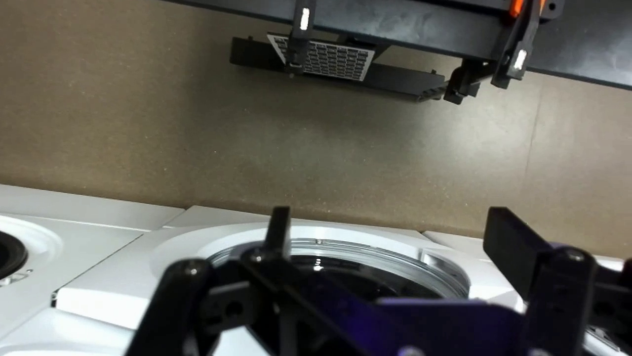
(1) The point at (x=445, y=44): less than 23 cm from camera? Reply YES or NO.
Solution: NO
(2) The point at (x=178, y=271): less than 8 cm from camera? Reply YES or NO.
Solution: NO
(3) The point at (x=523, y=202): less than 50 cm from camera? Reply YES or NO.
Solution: NO
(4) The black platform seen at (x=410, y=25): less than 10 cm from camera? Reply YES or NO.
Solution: NO
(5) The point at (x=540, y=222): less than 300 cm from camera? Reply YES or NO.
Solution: YES
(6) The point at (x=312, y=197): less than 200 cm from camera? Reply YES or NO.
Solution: YES
